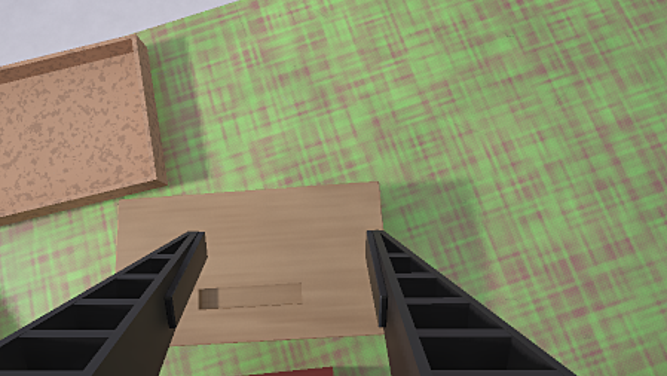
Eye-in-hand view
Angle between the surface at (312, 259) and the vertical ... 90 deg
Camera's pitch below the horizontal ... 78 deg
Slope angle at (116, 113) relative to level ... 0 deg
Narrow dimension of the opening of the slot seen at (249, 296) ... 1.0 centimeters
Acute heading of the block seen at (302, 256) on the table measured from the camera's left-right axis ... 4 deg
